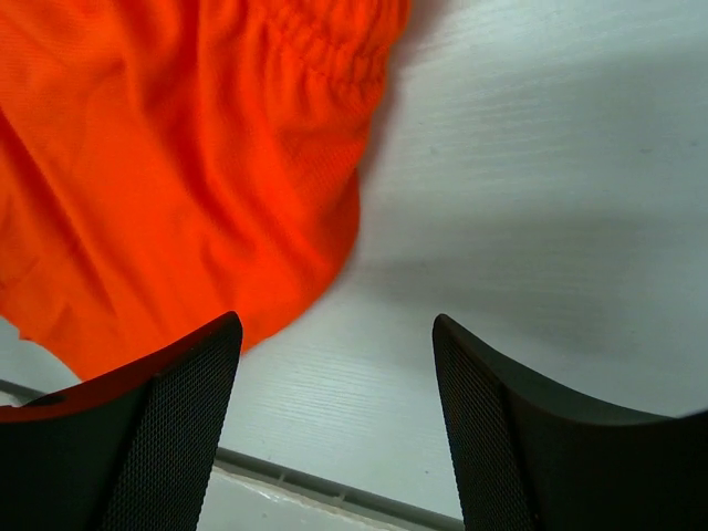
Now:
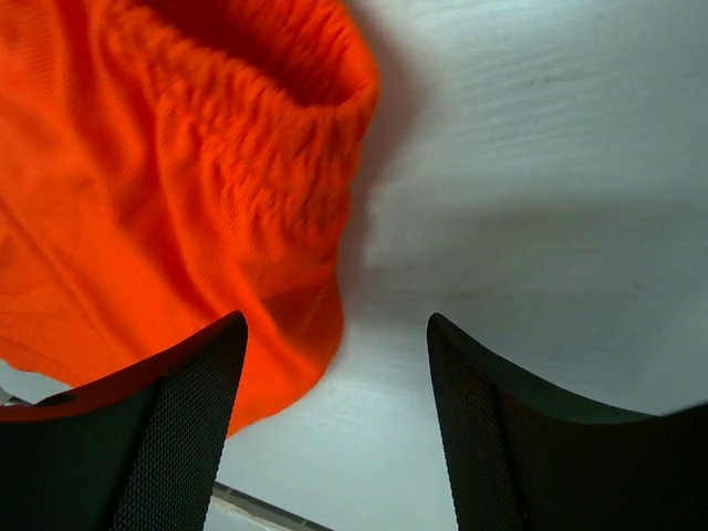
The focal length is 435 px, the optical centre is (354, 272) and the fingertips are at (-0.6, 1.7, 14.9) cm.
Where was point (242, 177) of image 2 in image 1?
[295, 30]
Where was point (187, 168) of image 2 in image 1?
[231, 38]
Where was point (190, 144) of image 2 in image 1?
[240, 6]
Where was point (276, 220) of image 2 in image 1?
[323, 79]
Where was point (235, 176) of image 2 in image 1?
[287, 32]
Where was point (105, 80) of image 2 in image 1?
out of view
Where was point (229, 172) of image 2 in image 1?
[280, 30]
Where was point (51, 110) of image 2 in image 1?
out of view
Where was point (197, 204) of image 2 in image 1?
[233, 81]
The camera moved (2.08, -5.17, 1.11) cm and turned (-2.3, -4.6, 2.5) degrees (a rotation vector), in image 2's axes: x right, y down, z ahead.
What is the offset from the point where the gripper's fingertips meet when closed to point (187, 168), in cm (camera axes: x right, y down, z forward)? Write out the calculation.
Match in image 1: (231, 38)
Lens distortion: small
With the camera's turn undone = (231, 38) rotated by (2.3, 4.6, -2.5) degrees = (255, 25)
Shift in y = 25 - 168 = -143 px
Pixels from centre = 25 - 272 = -247 px
Depth = (focal length * move down - pixels from centre * move ahead) / shift = (435 * (-5.17) - (-247) * 1.11) / (-143) = (-2248.95 - (-274.17)) / (-143) = -1974.78 / (-143) = 13.8 cm
Right of the camera = (x - centre x) * depth / focal length = (187 - 354) * 13.8 / 435 = -5.3 cm
Down from the camera = (y - centre y) * depth / focal length = (168 - 272) * 13.8 / 435 = -3.3 cm
Offset = (right, down, depth) - fingertips = (-5.3, -3.3, 13.8) - (-0.6, 1.7, 14.9) = (-4.7, -5.0, -1.1) cm
If I closed now, would that point be between the fingertips? no
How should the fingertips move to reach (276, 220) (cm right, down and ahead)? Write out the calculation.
Match in image 1: (323, 79)
Lens distortion: small
With the camera's turn undone = (323, 79) rotated by (2.3, 4.6, -2.5) degrees = (349, 59)
Shift in y = 59 - 220 = -161 px
Pixels from centre = 59 - 272 = -213 px
Depth = (focal length * move down - pixels from centre * move ahead) / shift = (435 * (-5.17) - (-213) * 1.11) / (-161) = (-2248.95 - (-236.43)) / (-161) = -2012.52 / (-161) = 12.5 cm
Right of the camera = (x - centre x) * depth / focal length = (276 - 354) * 12.5 / 435 = -2.2 cm
Down from the camera = (y - centre y) * depth / focal length = (220 - 272) * 12.5 / 435 = -1.5 cm
Offset = (right, down, depth) - fingertips = (-2.2, -1.5, 12.5) - (-0.6, 1.7, 14.9) = (-1.6, -3.2, -2.4) cm
If I closed now, would that point be between the fingertips? no
